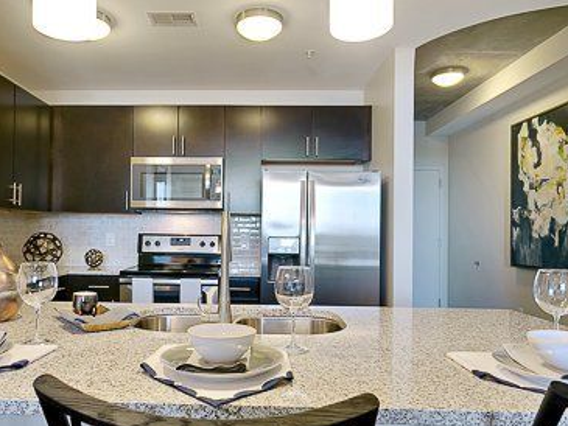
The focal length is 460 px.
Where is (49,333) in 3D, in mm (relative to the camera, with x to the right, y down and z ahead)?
(-663, 340, 1225)

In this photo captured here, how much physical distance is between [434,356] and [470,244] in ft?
14.3

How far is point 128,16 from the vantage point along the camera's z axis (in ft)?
8.57

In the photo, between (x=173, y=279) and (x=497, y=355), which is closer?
(x=497, y=355)

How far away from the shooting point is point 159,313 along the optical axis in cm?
159

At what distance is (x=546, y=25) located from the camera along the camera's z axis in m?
3.22

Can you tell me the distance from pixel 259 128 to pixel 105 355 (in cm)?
289

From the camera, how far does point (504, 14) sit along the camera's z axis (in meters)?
2.70

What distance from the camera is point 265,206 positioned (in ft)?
10.6

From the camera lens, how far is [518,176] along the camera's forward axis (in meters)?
4.20

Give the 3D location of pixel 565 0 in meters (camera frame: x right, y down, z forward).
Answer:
(1.44, -1.09, 2.59)

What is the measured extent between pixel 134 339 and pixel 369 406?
0.84 metres

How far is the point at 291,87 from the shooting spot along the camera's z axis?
392 centimetres

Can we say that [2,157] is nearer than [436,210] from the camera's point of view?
Yes

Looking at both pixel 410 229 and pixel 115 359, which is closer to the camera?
pixel 115 359

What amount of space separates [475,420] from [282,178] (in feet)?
8.41

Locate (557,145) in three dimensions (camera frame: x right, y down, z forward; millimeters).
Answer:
(2021, -495, 3683)

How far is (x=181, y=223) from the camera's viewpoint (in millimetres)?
3981

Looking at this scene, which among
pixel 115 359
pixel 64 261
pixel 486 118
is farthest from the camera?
pixel 486 118

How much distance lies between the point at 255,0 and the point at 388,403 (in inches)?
88.2

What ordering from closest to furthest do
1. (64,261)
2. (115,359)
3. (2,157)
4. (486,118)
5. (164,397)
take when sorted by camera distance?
(164,397)
(115,359)
(2,157)
(64,261)
(486,118)

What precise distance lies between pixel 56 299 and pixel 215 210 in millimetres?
1432

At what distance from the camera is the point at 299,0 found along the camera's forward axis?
2.49 metres
